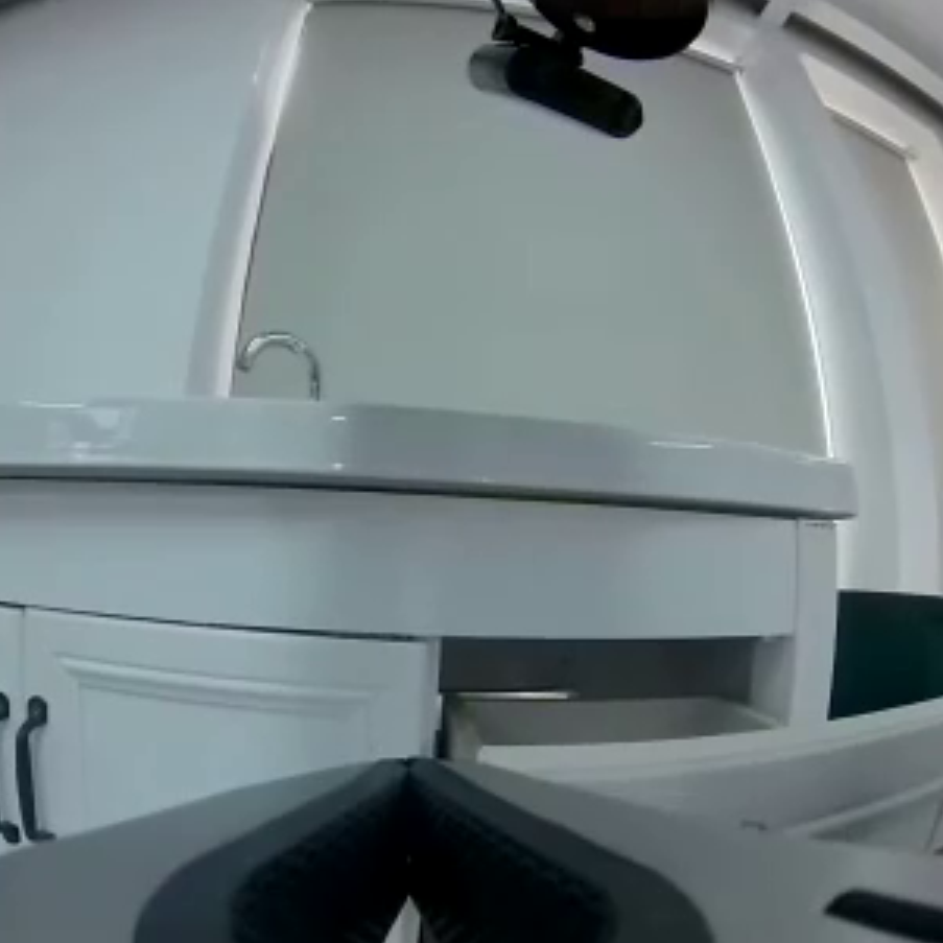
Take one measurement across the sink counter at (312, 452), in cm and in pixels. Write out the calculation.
True span ≈ 5.2 cm
Opposite edges: (311, 486), (314, 401)
Apparent span = √((314 - 311)² + (486 - 401)²) = 85 px
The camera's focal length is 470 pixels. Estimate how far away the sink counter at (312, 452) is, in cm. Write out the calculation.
Depth = focal length × true span / apparent span = 470 × 5.2 / 85 = 28.8 cm
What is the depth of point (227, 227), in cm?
85.8
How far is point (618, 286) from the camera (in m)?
1.002
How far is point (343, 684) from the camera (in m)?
0.290
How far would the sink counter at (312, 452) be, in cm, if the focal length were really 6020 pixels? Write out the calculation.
Depth = focal length × true span / apparent span = 6020 × 5.2 / 85 = 368.3 cm
